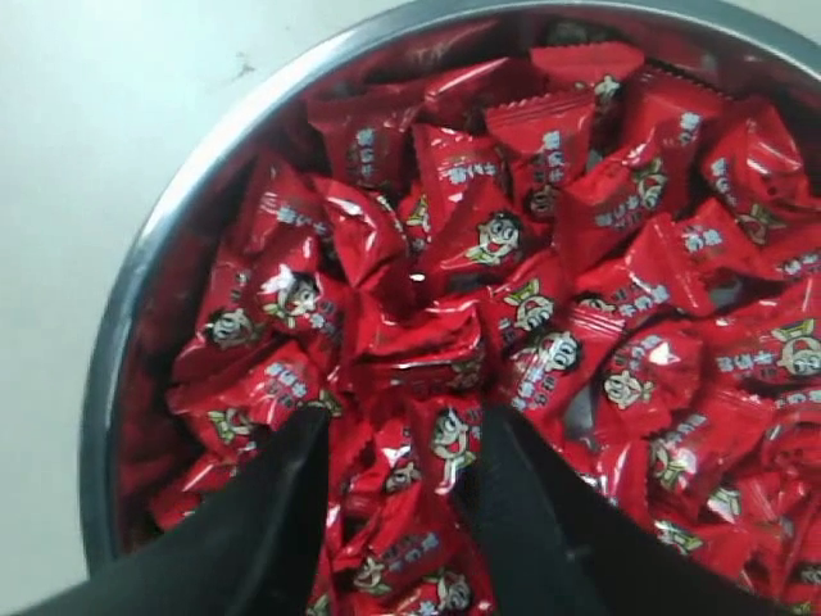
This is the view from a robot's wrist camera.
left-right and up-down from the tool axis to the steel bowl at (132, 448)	Left: 3 inches, down: 1 inch.
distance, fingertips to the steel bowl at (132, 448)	3 inches.
